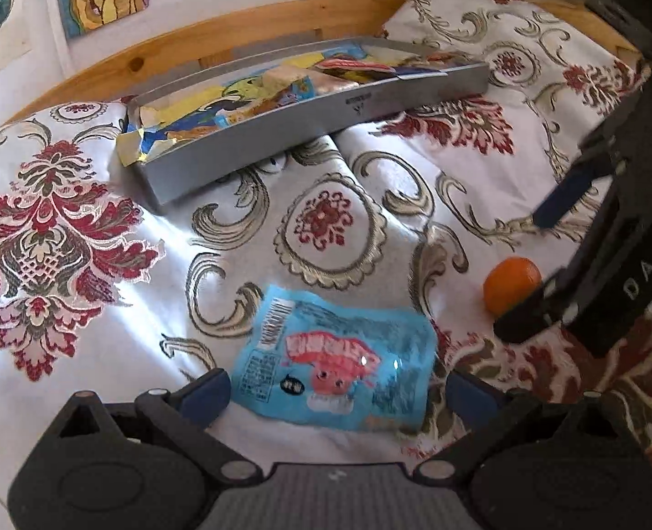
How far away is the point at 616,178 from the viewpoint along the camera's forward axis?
0.097m

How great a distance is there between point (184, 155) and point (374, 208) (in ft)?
0.435

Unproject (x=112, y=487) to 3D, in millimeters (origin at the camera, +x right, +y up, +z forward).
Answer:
(-41, -41, 44)

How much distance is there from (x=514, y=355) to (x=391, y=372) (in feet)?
0.233

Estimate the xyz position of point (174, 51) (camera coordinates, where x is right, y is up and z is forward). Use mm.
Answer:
(-201, 286, 351)

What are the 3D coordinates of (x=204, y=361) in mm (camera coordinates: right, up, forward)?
(-63, -49, 161)

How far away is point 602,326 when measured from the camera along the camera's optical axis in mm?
81

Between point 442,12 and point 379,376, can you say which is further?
point 442,12

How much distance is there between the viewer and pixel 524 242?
0.212 metres

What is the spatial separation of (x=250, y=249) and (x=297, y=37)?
0.396 m

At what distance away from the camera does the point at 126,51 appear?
31.4cm

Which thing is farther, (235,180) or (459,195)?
(235,180)

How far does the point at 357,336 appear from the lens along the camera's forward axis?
15.9 cm

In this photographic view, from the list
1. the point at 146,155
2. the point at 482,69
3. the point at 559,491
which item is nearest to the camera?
the point at 559,491

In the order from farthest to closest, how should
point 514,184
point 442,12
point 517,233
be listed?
point 442,12
point 514,184
point 517,233

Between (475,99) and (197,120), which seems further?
(197,120)

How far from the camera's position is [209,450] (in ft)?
0.207

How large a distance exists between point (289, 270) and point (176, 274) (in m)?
0.074

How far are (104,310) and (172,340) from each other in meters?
0.045

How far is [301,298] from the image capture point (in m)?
0.175

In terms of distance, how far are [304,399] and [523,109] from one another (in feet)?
1.074

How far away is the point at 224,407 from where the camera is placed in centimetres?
12.9

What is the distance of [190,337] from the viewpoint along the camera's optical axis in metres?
0.173
